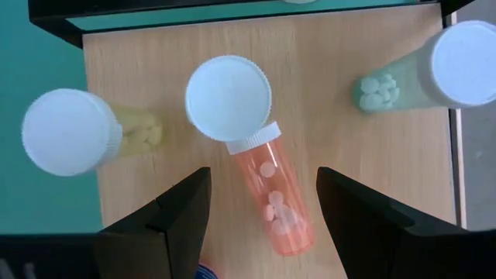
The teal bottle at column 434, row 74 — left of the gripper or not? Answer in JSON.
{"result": false}
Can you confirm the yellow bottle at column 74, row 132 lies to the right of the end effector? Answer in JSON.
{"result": false}
